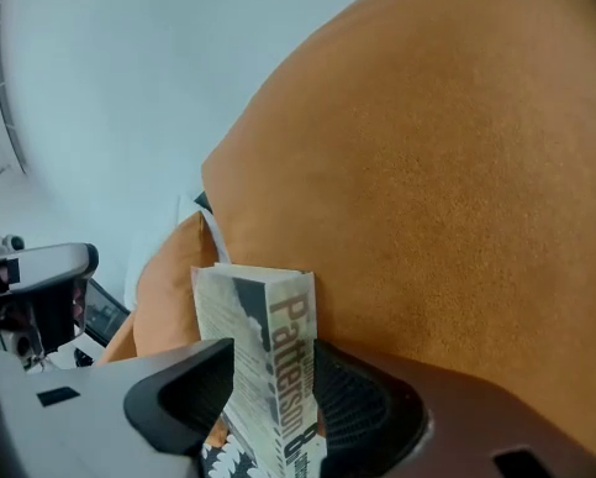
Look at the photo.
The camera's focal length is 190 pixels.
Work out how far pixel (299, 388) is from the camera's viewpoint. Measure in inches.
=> 4.5
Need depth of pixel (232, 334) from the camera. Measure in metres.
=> 0.117
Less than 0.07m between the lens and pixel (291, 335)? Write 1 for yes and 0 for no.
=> 0
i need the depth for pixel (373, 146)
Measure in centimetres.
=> 9.4
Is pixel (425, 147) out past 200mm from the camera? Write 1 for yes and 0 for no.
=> 0
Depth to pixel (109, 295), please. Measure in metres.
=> 1.039
